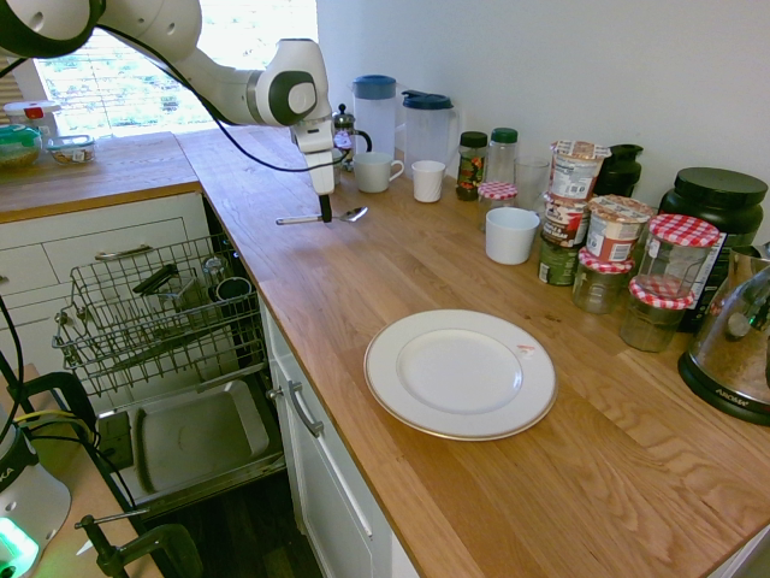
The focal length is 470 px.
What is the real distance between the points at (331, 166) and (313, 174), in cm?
3.5
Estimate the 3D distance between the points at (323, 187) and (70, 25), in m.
0.479
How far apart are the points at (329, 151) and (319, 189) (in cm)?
7.1
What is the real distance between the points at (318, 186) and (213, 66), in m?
0.254
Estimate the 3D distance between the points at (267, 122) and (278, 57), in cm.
10.7
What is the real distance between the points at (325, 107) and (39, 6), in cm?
50.7
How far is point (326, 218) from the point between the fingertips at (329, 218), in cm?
1.3
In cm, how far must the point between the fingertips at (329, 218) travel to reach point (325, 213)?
2.3
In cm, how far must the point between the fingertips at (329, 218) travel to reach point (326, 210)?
3.0
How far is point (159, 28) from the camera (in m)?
0.556
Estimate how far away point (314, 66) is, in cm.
81.4
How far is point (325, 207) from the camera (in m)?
0.983
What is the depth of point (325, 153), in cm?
85.1
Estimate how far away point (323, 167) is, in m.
0.853
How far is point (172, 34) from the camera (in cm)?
57.0
